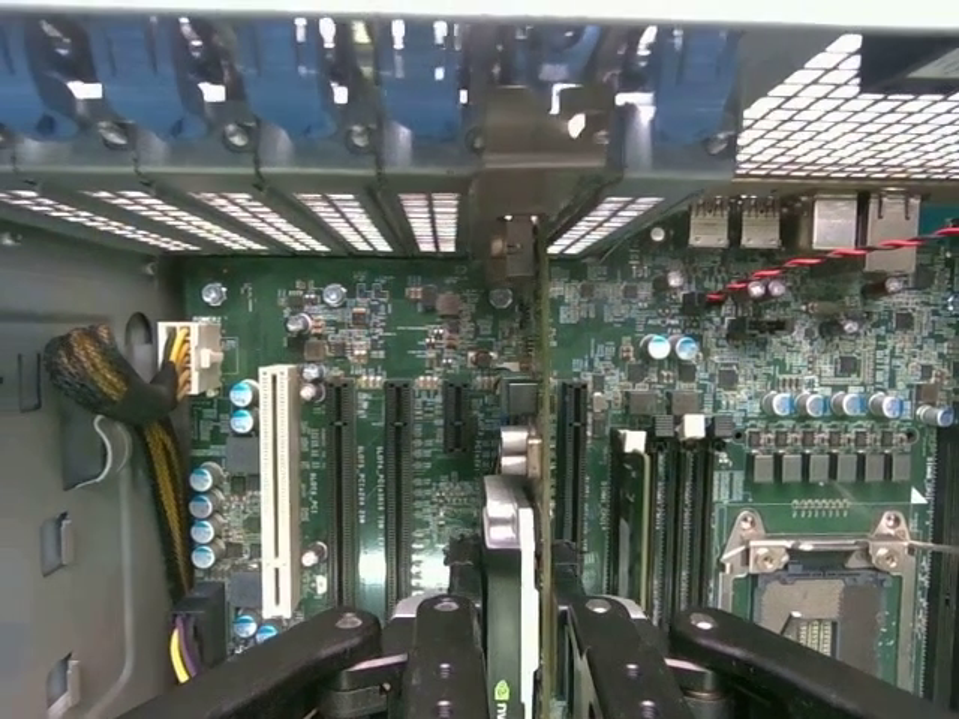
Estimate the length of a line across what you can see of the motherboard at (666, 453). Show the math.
Real size ≈ 27.6 cm
Opposite edges: (193, 429), (935, 467)
Size in pixels = √((935 - 193)² + (467 - 429)²) = 743 px
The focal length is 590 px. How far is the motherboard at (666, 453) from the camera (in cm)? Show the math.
Distance from the camera = focal length · real size / size in pixels = 590 · 27.6 / 743 = 21.9 cm
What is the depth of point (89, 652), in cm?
16.5
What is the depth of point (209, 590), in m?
0.205
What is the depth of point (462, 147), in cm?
10.1
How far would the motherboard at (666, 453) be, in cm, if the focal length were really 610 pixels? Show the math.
Distance from the camera = focal length · real size / size in pixels = 610 · 27.6 / 743 = 22.7 cm
